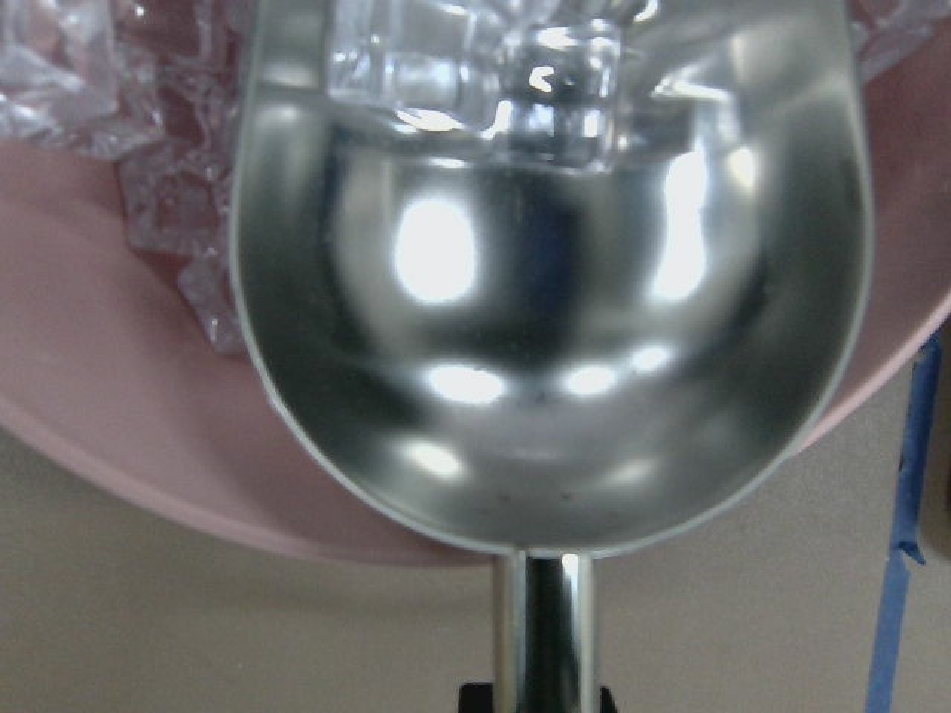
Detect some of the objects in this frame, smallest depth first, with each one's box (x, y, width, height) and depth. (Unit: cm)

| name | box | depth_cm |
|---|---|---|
| clear ice cube | [328, 0, 180, 131] | 11.8 |
| pink bowl | [0, 24, 951, 540] | 12.1 |
| clear ice cube | [493, 21, 128, 147] | 12.2 |
| blue tape | [866, 336, 76, 377] | 23.7 |

